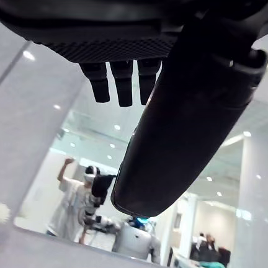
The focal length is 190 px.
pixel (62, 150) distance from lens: 0.600 metres
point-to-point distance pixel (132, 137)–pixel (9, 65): 0.748 metres
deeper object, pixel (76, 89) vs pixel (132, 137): pixel (76, 89)
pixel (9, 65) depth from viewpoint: 0.656 metres
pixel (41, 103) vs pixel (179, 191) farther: pixel (41, 103)
